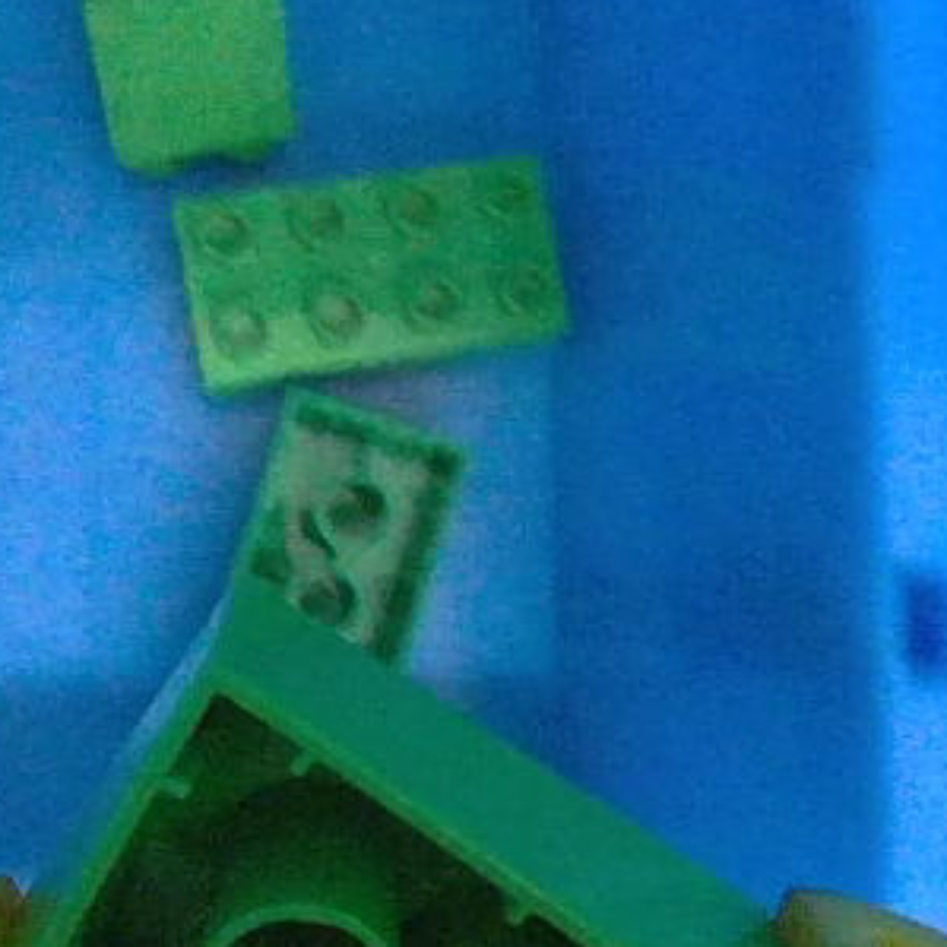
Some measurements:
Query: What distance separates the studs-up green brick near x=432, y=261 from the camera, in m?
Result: 0.209 m
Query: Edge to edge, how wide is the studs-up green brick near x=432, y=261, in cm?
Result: 3.1 cm
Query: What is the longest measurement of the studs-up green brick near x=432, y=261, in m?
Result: 0.063 m
